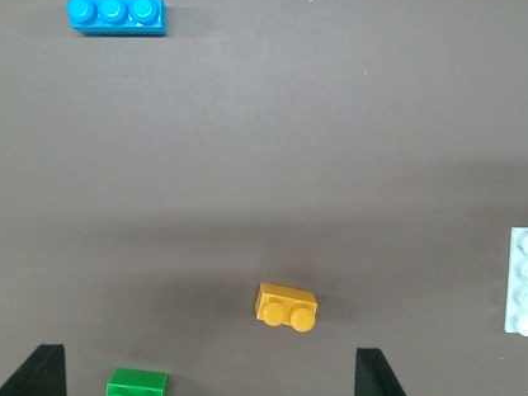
Operator: Which side of the blue brick at pixel (111, 14), right or left from the camera's view, is nearer to the yellow block at pixel (281, 305) for a hand to reach in?
Options: left | right
Robot: right
Operator: If the photo is rotated 90 degrees clockwise, which ends up farther left: the green brick at pixel (136, 391) or the blue brick at pixel (111, 14)?
Options: the green brick | the blue brick
Robot: the green brick
Operator: Would the green brick at pixel (136, 391) mostly fit inside a crop of the image's right half?
Options: yes | no
Robot: no
Operator: Which way would a fan aimed from the blue brick at pixel (111, 14) at the yellow block at pixel (281, 305) push the air, right or left as seen by the camera?
Options: right | left
Robot: right
